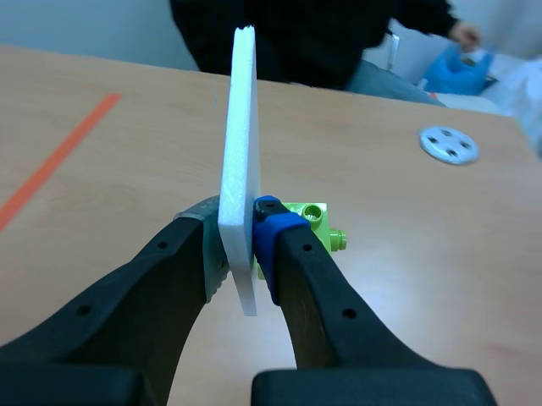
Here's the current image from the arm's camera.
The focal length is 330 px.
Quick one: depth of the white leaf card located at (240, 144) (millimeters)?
About 98 millimetres
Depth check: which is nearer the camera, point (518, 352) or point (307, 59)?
Point (518, 352)
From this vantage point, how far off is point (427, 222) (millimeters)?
About 367 millimetres
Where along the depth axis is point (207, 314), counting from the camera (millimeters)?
About 282 millimetres
